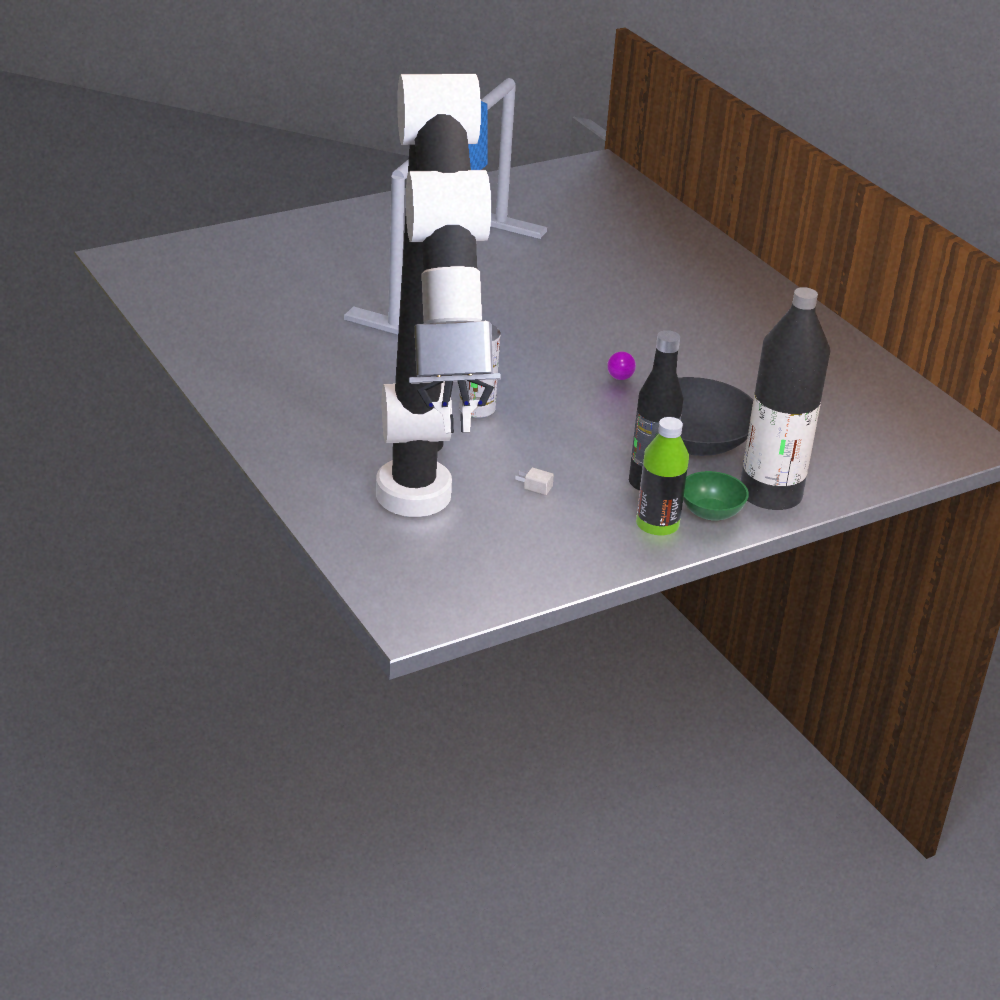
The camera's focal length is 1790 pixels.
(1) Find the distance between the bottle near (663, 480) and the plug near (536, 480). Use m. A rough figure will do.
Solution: roughly 0.2m
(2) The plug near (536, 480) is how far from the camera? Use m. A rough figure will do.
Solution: Somewhere near 2.4m.
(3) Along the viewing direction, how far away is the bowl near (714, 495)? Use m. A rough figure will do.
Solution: About 2.4m from the camera.
